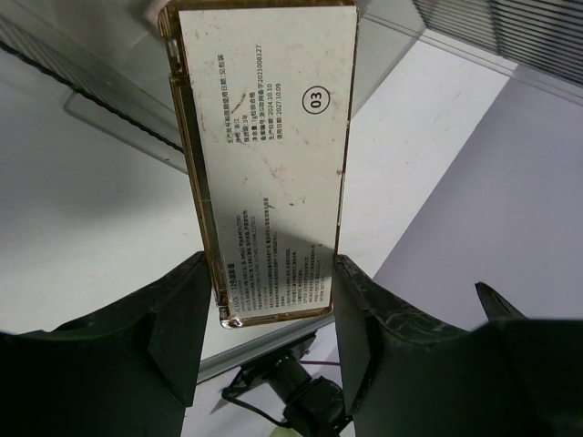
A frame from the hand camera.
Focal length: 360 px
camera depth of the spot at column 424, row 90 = 40.5 cm.
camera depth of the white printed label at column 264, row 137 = 10.8 cm.
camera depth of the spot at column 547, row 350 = 3.2 cm.
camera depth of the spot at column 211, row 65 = 9.3 cm.
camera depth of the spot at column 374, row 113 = 36.0 cm.
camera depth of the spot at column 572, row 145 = 57.5 cm.
